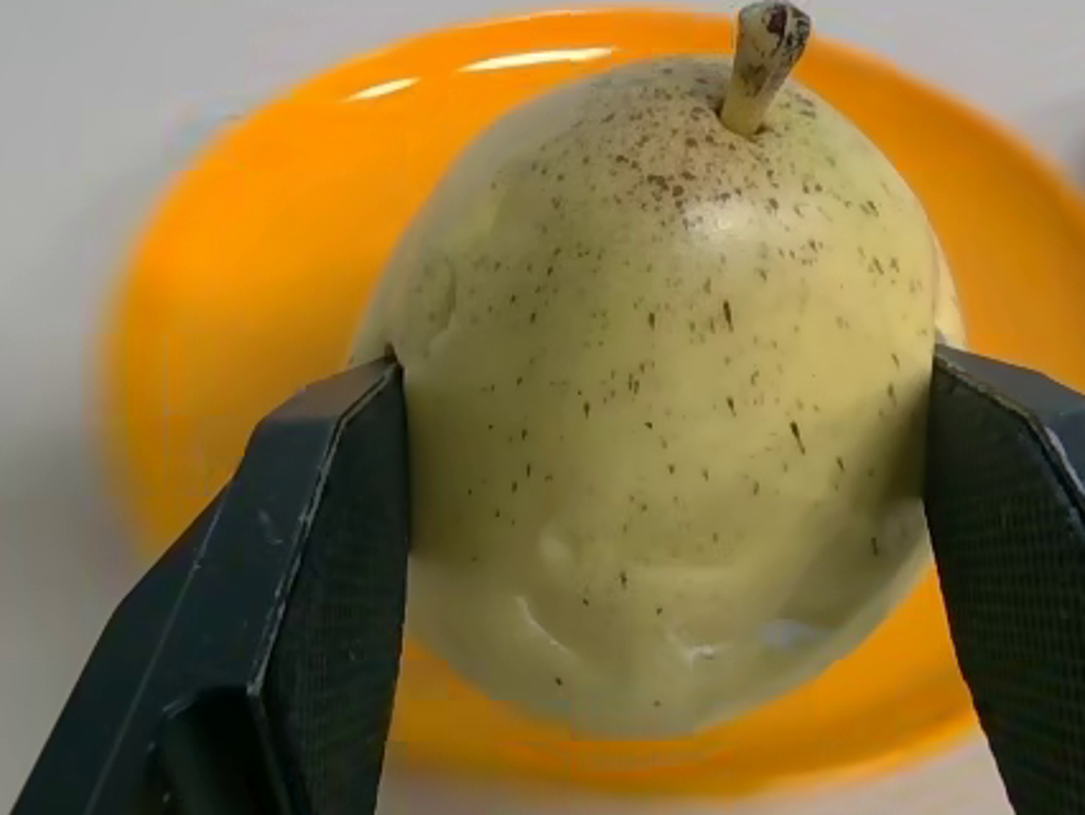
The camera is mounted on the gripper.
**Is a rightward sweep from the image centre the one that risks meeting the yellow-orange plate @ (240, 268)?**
no

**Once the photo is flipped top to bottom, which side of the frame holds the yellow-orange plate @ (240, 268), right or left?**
left

